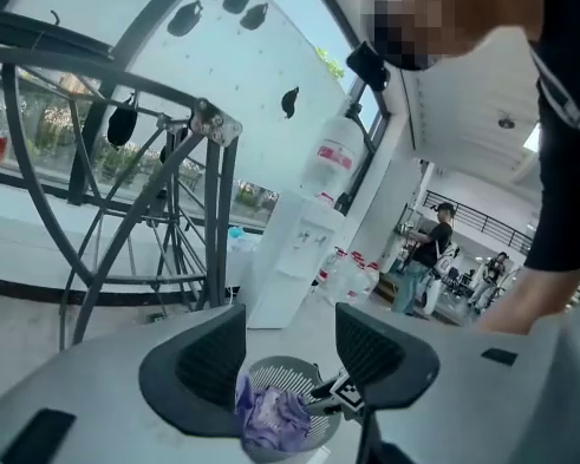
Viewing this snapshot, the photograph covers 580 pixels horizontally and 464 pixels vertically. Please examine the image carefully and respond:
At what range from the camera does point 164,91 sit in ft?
0.573

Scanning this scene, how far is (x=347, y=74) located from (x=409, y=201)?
1.696m

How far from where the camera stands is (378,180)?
222.7cm

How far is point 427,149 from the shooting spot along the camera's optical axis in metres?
2.788

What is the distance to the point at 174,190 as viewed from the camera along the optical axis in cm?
63.0

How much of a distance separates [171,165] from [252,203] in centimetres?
123.0

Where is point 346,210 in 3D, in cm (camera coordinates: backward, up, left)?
(-245.8, 29.9, -80.8)

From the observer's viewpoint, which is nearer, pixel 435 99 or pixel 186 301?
pixel 186 301

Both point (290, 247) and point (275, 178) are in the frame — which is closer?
point (290, 247)

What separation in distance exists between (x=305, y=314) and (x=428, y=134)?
11.667 ft

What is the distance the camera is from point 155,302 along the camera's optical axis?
0.790 m

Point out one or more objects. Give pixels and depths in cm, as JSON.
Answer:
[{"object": "basket", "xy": [300, 374], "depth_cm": 58.9}]

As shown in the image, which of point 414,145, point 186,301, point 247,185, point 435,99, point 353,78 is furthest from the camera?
point 414,145

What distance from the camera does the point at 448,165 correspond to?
2.581 meters

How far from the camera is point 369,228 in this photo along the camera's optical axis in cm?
226.5

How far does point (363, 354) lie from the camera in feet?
0.232

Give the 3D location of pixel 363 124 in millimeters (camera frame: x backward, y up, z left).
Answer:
(-1947, 1363, -934)

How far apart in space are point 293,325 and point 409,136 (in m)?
3.212
